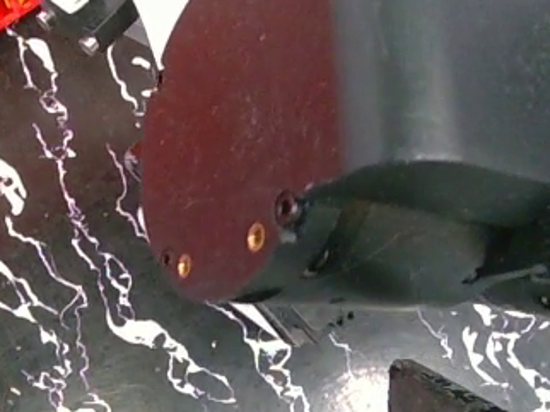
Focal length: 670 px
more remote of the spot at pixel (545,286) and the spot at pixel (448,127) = The spot at pixel (545,286).
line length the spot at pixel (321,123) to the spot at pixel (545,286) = 5.7 cm.
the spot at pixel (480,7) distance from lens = 9.1 cm.
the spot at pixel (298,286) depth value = 10.2 cm.
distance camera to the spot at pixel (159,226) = 11.8 cm.
